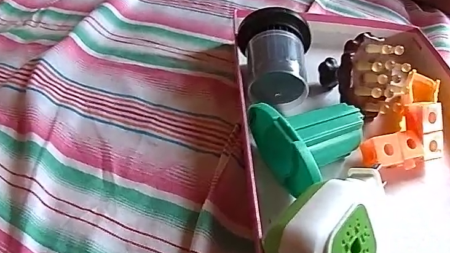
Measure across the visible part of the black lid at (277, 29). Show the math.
Real size: about 5.2 cm
Edges: (238, 29), (309, 29)
Size in pixels = 309 - 238 = 71 px
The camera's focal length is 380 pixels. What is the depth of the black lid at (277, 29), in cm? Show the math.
Depth = focal length * real size / size in pixels = 380 * 5.2 / 71 = 27.8 cm
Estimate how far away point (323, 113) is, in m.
0.218
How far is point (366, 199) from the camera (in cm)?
16.9
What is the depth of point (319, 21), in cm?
31.8
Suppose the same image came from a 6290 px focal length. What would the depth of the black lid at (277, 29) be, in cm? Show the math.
Depth = focal length * real size / size in pixels = 6290 * 5.2 / 71 = 460.7 cm
